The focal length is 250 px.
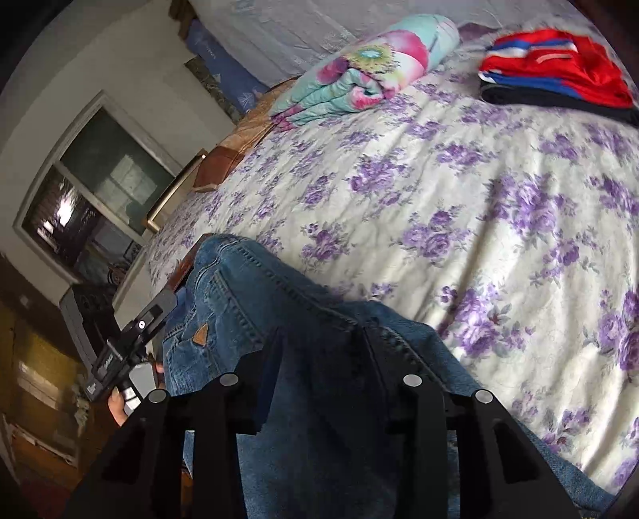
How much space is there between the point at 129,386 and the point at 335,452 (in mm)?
222

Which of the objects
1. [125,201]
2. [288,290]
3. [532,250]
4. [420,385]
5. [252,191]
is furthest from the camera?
[125,201]

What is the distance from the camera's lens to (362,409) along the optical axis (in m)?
0.095

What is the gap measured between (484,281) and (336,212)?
0.527 feet

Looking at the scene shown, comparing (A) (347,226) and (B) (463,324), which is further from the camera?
(A) (347,226)

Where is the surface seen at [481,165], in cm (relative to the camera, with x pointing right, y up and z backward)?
(13.9, 9.3, -16.6)

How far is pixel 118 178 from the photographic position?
1.257m

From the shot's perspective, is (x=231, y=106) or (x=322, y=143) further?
(x=231, y=106)

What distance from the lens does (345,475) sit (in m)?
0.076

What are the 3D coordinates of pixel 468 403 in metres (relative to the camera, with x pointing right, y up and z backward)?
(0.049, -0.044, -0.063)

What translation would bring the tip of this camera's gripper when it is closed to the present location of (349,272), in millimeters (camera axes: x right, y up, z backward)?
(21, 36, -63)

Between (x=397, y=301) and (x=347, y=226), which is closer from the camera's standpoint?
(x=397, y=301)

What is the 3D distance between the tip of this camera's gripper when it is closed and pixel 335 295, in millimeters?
62

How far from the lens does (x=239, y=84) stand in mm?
1073

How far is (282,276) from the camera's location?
0.615ft

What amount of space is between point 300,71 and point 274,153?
24.57 inches

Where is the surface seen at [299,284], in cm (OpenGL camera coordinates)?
(-1.6, -0.9, -17.6)

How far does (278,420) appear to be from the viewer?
0.363ft

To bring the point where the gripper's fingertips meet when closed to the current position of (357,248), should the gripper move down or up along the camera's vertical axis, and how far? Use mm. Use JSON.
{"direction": "up", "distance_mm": 56}

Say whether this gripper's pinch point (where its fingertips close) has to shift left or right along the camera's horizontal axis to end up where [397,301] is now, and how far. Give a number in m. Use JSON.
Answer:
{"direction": "right", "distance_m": 0.048}

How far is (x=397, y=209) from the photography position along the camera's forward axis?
7.79 inches

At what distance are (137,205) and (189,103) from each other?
0.836 metres

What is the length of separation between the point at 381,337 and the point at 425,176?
0.168 meters

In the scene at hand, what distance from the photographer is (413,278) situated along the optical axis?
6.04 inches

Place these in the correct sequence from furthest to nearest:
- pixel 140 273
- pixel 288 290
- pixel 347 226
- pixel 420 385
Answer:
pixel 140 273
pixel 347 226
pixel 288 290
pixel 420 385

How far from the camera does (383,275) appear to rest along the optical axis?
17.1 cm
